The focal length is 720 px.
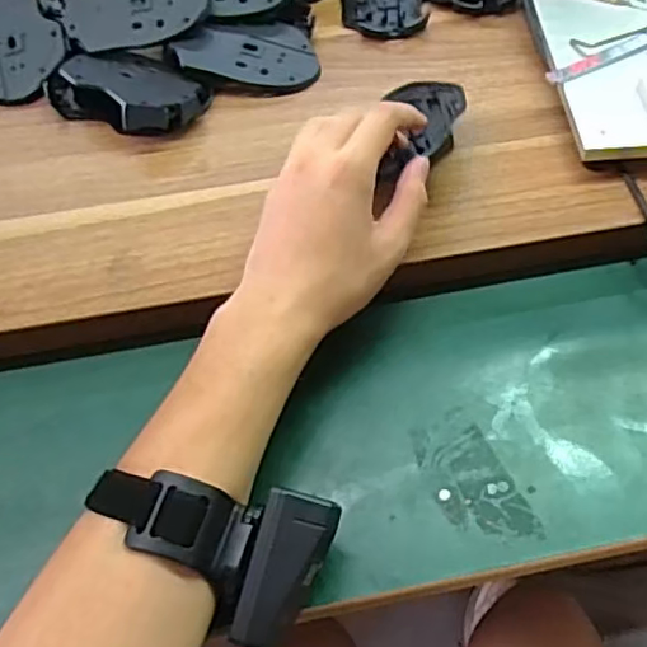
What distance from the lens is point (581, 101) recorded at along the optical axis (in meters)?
0.473

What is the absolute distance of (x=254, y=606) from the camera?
31.6 centimetres

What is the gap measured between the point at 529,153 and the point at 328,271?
0.199 metres

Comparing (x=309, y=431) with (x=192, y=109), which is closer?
(x=309, y=431)

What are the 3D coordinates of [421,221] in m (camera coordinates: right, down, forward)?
(0.061, -0.063, 0.445)

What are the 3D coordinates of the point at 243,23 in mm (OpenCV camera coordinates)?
(-61, -233, 571)

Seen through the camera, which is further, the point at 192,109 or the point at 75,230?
the point at 192,109

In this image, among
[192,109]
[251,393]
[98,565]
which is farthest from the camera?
[192,109]

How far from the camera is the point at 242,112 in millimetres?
539

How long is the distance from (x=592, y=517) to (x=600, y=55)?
1.084 ft

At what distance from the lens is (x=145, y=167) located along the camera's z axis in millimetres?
504

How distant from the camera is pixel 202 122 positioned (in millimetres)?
531

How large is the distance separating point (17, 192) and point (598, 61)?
0.411 m

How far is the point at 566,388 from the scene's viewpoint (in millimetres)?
404

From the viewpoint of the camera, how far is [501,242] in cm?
44.3

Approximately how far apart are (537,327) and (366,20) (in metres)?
0.314

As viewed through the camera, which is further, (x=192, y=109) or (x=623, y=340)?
(x=192, y=109)

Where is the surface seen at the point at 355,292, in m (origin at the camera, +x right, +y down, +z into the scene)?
(0.017, -0.016, 0.383)

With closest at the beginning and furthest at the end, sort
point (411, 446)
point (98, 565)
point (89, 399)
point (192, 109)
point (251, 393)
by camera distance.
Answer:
point (98, 565), point (251, 393), point (411, 446), point (89, 399), point (192, 109)

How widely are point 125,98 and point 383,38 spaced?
0.693ft

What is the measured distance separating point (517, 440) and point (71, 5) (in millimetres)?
483

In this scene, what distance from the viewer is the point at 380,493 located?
37.8 centimetres

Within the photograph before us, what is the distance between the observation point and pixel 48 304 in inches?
17.12
